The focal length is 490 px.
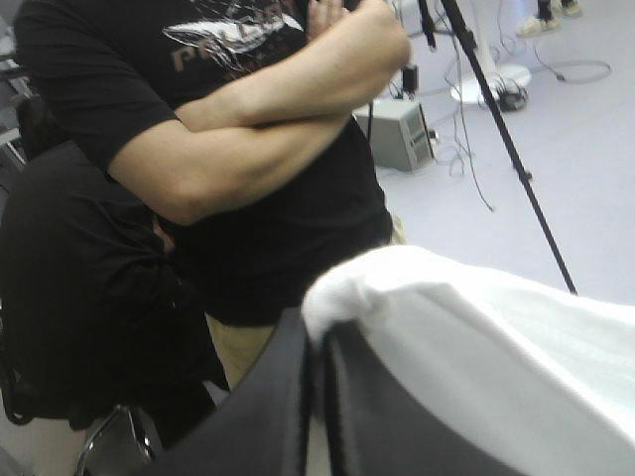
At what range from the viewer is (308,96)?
1.780 ft

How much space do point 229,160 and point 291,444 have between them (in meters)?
0.476

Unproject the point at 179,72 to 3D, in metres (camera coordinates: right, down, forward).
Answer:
(-0.150, -0.158, 0.552)

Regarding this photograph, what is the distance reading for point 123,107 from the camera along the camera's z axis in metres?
0.521

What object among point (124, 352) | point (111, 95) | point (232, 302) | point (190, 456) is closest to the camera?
point (190, 456)

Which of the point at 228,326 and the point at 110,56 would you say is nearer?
the point at 110,56

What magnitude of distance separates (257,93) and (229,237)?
0.689 ft

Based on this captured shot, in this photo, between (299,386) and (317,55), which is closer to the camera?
(299,386)

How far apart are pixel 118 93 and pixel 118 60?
0.126ft

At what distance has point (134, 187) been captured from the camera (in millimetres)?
542

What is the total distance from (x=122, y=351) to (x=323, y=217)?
583 mm

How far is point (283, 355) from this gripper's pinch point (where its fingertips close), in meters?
0.030

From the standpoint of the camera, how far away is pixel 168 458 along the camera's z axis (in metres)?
0.062

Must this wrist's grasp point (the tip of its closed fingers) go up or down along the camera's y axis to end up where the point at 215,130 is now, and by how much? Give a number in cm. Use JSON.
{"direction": "up", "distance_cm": 12.3}

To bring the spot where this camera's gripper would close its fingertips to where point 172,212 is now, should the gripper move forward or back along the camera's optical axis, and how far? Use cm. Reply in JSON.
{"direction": "forward", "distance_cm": 42.1}

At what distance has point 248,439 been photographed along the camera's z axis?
2.61 inches

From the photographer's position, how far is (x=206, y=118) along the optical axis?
544mm

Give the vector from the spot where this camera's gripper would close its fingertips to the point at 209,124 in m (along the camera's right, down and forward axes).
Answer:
(-0.116, -0.130, 0.424)

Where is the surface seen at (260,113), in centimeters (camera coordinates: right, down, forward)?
(-5.8, -11.0, 53.9)

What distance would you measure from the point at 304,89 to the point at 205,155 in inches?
5.07

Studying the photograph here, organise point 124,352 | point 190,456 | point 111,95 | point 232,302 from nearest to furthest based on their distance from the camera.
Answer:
point 190,456, point 111,95, point 232,302, point 124,352

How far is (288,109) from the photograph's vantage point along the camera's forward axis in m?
0.544

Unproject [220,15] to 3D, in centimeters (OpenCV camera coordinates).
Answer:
(-10.6, -22.8, 56.6)

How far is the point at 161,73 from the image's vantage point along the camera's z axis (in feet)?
1.797

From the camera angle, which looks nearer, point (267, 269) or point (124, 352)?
point (267, 269)

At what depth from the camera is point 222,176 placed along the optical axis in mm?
526

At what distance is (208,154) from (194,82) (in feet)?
0.314
